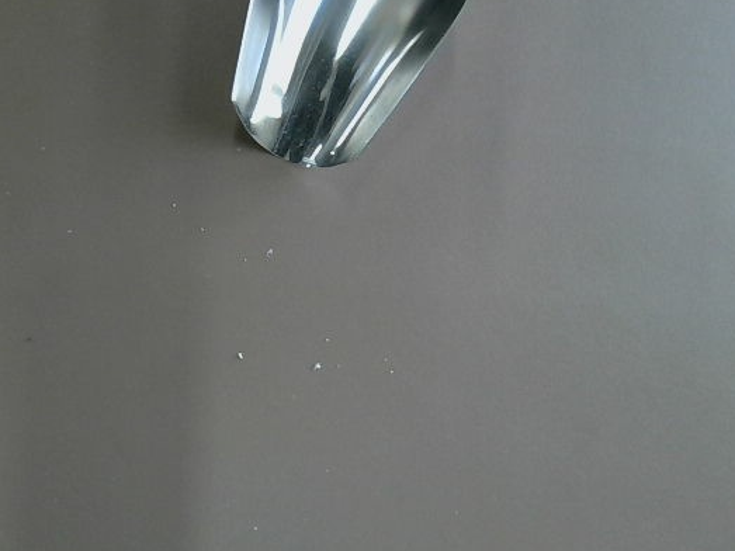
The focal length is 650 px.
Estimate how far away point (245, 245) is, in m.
0.33
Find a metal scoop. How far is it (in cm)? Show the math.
Position in the image: (347, 28)
Opposite edges: (248, 4), (441, 45)
Size in the image = √((441 − 248)² + (45 − 4)²) = 197 px
Actual size ≈ 9.2 cm
Depth = focal length × actual size ÷ size in the image = 650 × 9.2 ÷ 197 = 30.4 cm
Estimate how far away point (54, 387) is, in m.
0.33
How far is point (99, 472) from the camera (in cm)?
32.6
